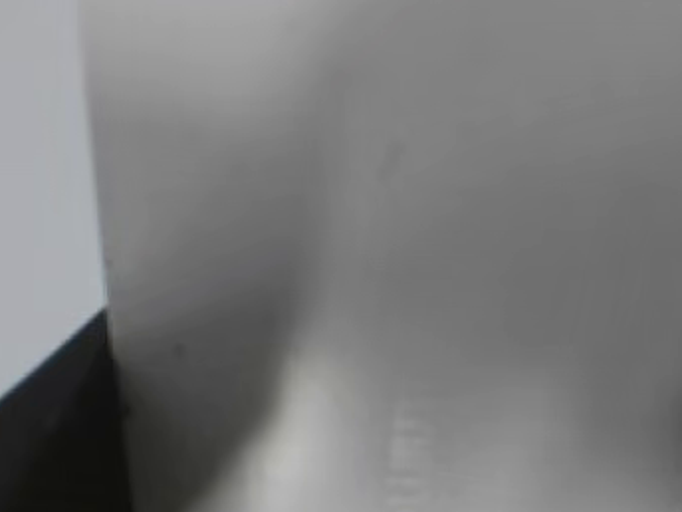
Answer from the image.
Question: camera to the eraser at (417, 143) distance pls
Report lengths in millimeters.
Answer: 89

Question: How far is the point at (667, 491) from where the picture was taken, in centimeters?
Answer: 10.3

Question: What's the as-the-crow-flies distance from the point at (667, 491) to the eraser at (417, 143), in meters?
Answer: 0.047

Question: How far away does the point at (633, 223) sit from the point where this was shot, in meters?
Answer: 0.091

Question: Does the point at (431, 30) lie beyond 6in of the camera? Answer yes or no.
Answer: No

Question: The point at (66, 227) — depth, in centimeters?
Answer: 20.9

